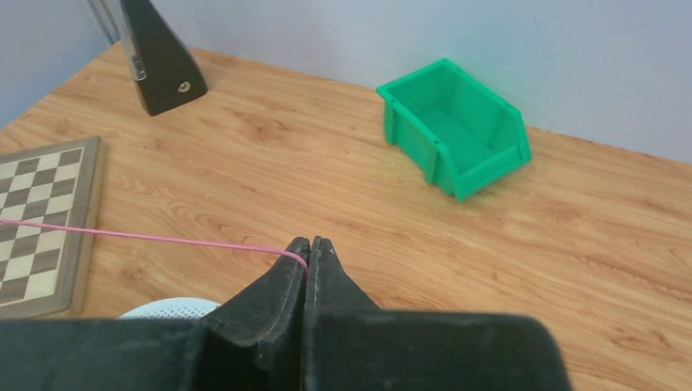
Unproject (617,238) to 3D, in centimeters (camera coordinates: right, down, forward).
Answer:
(31.5, 5.0, 48.5)

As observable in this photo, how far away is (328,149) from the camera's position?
588 millimetres

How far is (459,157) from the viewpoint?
566 mm

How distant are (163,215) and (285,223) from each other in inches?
6.59

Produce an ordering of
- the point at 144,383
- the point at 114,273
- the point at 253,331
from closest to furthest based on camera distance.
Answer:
the point at 144,383 < the point at 253,331 < the point at 114,273

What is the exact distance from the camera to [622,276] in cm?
45.5

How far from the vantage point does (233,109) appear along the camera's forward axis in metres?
0.652

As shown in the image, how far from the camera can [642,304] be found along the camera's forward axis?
435 millimetres

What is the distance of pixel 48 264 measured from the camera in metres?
0.454

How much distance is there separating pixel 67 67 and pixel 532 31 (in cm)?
80.7

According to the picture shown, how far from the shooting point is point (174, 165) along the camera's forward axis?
579 mm

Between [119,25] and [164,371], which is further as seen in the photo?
[119,25]

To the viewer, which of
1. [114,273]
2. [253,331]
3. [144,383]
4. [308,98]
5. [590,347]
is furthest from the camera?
[308,98]

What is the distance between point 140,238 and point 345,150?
300 millimetres

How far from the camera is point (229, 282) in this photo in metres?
0.462

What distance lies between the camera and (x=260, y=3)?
635 millimetres

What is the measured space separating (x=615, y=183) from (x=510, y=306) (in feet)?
0.779

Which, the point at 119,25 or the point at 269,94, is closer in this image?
the point at 119,25

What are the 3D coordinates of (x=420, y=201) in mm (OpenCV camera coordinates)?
(95, 8, 527)

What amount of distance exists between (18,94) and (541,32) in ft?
2.753

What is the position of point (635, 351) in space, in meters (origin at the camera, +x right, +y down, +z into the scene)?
(0.282, 0.153, 0.406)

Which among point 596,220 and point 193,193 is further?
point 193,193

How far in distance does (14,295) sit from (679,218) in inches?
30.67
